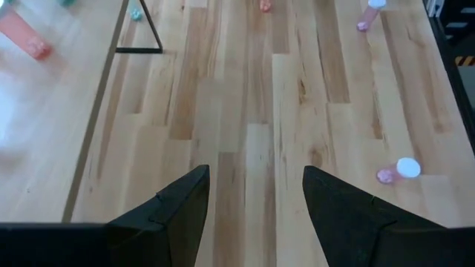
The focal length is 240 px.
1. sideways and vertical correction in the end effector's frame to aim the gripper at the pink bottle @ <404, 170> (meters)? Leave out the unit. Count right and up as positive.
(0.204, -0.092)
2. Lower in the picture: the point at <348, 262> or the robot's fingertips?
the point at <348, 262>
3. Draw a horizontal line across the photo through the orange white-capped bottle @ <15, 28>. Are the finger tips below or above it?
below
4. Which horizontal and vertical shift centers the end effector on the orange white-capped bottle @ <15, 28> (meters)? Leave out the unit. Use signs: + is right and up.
(-0.234, 0.075)
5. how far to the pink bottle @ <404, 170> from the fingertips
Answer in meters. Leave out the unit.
0.287
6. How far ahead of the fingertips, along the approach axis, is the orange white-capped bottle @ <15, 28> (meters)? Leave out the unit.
0.163
